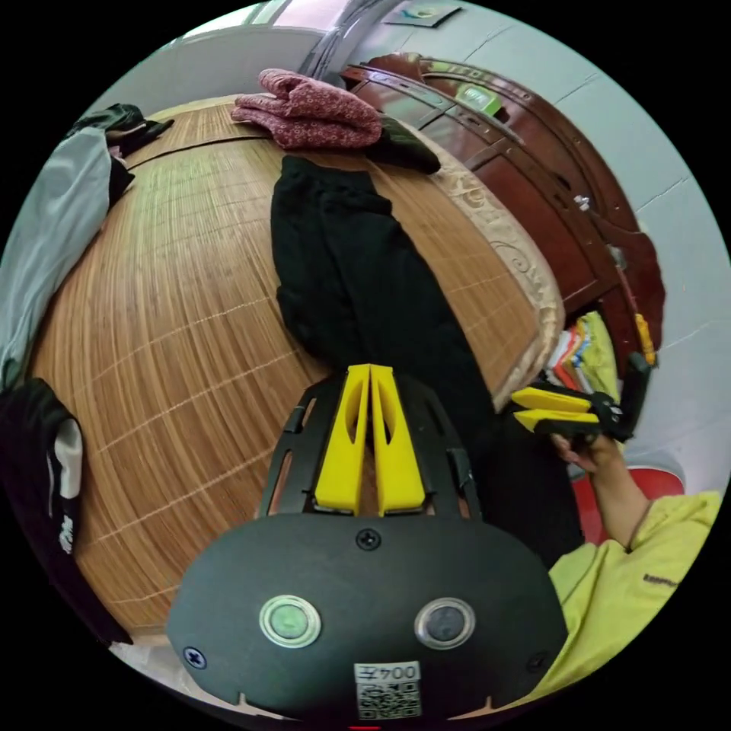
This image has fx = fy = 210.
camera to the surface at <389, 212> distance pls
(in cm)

Roughly 32.3 centimeters.

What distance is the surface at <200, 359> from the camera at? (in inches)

Roughly 6.4 inches.

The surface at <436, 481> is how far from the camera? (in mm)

Roughly 65 millimeters.

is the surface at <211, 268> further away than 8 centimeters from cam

Yes.

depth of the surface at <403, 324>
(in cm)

Roughly 25.5 centimeters.

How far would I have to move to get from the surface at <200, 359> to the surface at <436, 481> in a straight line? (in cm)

Roughly 20.8 centimeters.

